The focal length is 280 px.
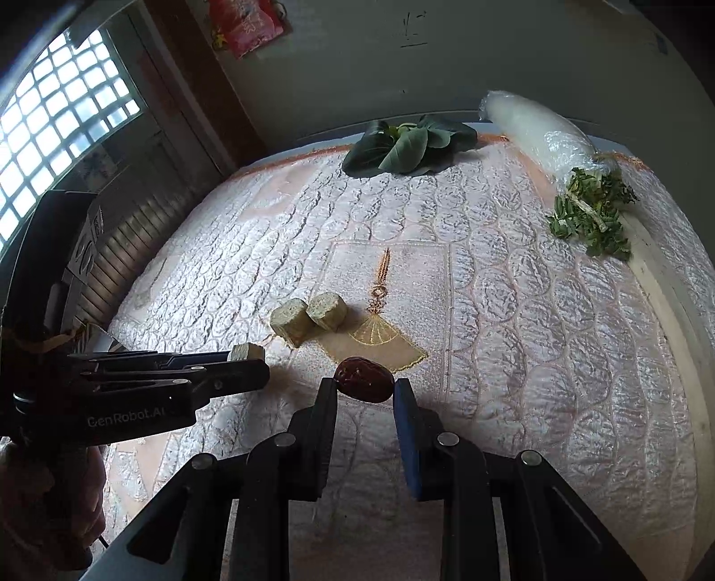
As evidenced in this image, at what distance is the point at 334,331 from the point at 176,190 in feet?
1.937

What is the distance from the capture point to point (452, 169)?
0.261m

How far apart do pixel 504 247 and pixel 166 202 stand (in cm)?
65.0

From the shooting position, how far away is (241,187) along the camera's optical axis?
17.52 inches

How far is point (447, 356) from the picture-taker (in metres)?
0.149

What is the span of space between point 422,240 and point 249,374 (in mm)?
160

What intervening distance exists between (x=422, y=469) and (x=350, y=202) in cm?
26.6

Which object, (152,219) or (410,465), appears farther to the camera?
(152,219)

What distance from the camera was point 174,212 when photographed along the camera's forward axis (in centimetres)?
49.4

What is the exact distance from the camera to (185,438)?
0.549 ft

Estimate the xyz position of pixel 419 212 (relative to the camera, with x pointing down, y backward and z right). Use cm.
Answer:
(-9.5, -23.2, 5.4)

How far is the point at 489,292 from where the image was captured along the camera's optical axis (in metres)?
0.163

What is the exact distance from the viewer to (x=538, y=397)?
4.59 inches

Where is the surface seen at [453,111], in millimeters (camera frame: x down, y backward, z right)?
(-419, -421, 191)

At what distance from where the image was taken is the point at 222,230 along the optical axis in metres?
0.352

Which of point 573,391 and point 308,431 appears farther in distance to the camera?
point 573,391

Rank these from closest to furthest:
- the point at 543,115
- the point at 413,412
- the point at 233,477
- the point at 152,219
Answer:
1. the point at 233,477
2. the point at 413,412
3. the point at 543,115
4. the point at 152,219

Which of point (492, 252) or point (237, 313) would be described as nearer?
point (492, 252)

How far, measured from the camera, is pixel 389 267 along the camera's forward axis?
0.204 meters

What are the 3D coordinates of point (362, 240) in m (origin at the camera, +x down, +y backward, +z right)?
(-0.066, -0.231, 0.003)

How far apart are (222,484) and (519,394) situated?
137 mm

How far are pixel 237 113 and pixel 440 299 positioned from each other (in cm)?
73.2

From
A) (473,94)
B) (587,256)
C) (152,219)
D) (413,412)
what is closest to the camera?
(413,412)
